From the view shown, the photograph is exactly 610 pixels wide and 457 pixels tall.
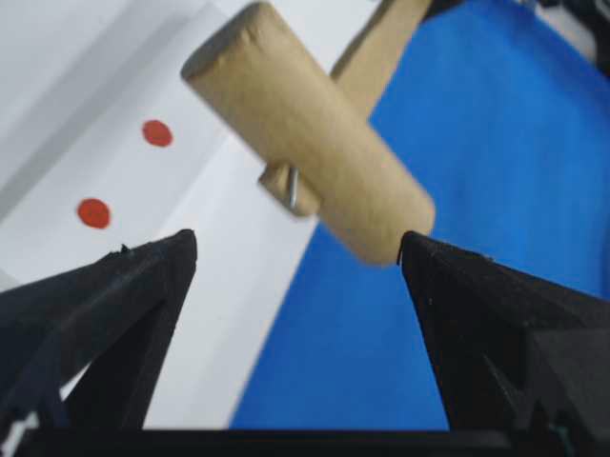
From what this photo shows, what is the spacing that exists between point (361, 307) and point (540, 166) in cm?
28.6

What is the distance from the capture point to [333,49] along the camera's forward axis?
477 mm

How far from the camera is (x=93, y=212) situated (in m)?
0.300

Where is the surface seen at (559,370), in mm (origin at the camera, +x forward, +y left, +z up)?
(88, -38, -21)

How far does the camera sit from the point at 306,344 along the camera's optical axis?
359 millimetres

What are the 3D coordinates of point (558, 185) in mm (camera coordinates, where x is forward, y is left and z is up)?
(578, -251, 39)

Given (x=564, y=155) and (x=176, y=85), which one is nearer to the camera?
(x=176, y=85)

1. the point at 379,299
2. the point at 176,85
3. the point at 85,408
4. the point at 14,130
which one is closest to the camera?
the point at 85,408

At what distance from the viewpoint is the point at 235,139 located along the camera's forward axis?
39.0cm

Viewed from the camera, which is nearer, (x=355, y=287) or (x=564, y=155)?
(x=355, y=287)

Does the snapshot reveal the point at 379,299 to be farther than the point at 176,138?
Yes

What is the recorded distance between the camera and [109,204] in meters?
0.306

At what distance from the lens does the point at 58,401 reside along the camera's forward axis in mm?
93

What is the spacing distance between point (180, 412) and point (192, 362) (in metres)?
0.026

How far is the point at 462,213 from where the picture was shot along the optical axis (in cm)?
48.7

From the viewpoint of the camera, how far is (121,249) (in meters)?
0.293

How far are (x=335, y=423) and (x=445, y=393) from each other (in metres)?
0.229

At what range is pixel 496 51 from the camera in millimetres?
614

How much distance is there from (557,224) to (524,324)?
1.637 ft

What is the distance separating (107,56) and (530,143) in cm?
40.3

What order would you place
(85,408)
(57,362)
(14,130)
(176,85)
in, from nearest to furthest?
(57,362), (85,408), (14,130), (176,85)

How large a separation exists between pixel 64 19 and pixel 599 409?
359mm

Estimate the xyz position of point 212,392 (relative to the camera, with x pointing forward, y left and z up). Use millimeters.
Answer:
(313, 43, -86)
